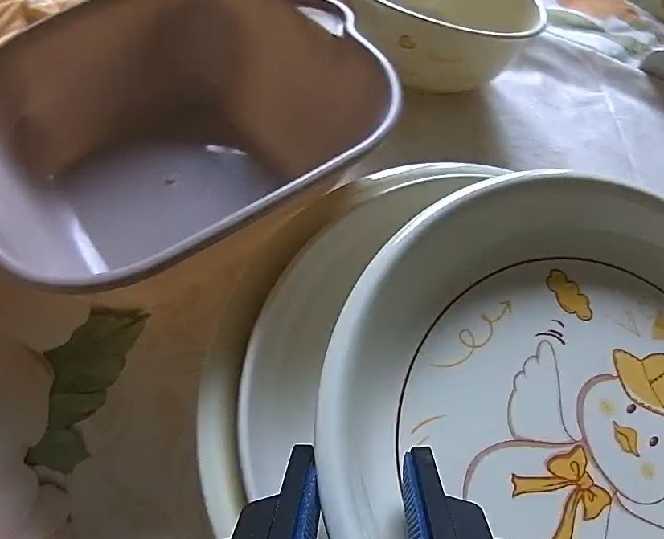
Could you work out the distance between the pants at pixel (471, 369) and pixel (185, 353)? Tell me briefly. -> I can't see the pants here.
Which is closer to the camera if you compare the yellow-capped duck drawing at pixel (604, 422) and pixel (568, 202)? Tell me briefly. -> That's the yellow-capped duck drawing at pixel (604, 422).
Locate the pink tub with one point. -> (169, 166)
